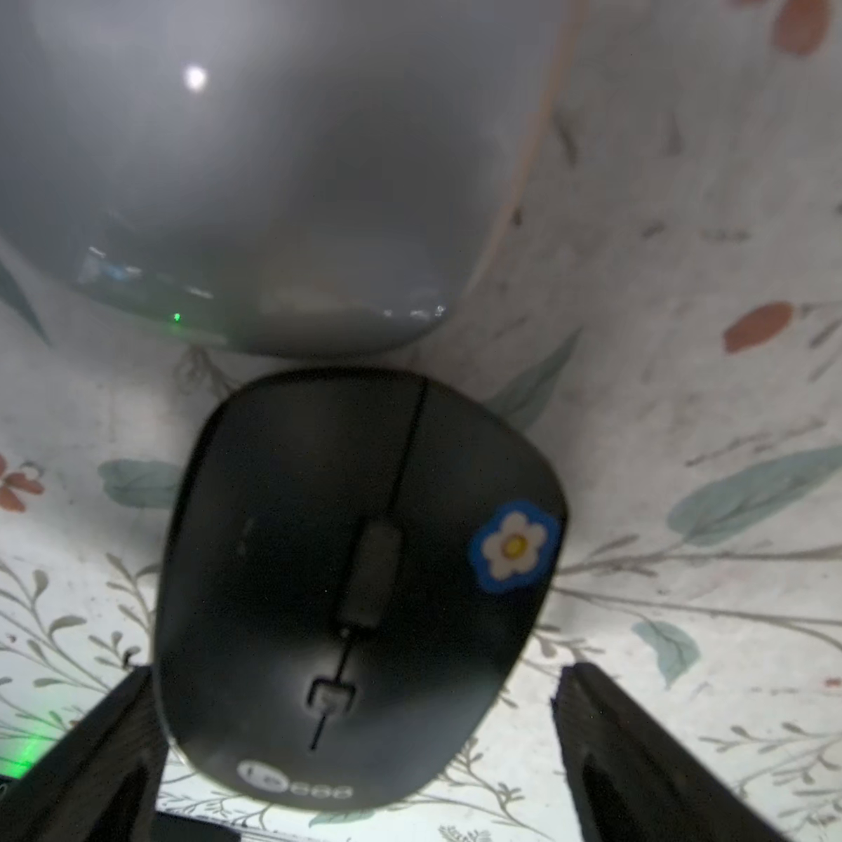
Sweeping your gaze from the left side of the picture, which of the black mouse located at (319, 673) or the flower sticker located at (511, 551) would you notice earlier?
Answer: The black mouse.
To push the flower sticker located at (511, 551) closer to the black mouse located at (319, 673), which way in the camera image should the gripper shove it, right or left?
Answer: Left.
